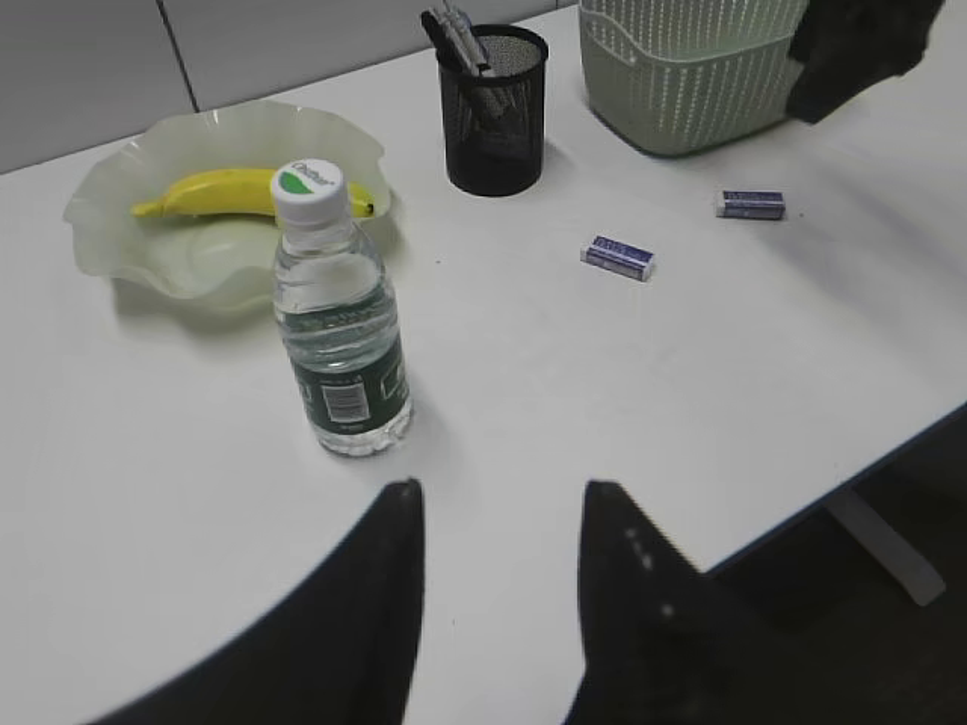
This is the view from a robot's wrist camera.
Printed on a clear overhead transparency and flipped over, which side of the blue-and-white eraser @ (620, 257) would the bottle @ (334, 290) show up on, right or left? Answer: right
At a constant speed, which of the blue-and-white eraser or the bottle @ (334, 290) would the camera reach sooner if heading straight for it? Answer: the bottle
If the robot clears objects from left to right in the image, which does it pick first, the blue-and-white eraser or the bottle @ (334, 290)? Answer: the bottle
